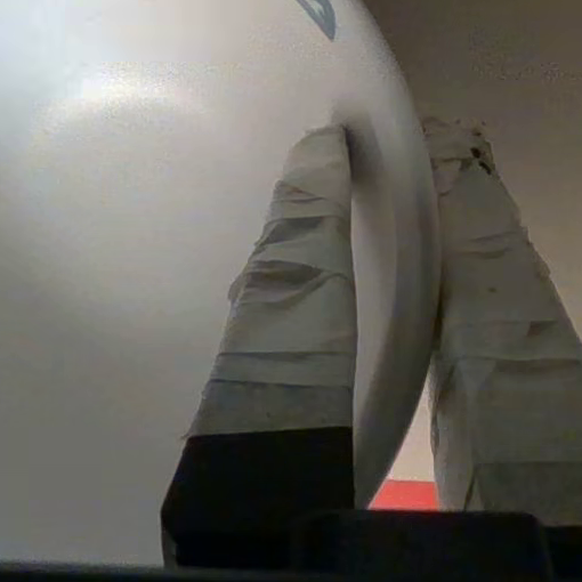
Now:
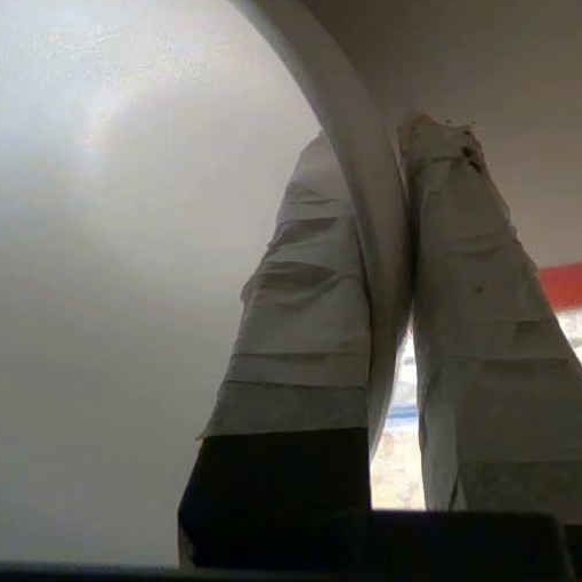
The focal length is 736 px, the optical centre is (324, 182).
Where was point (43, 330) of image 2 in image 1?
out of view
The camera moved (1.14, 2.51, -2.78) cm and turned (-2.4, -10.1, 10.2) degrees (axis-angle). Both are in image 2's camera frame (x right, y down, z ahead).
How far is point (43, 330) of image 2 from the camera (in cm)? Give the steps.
In image 1: out of view, so can't triangulate
Estimated depth ~ 16.4 cm
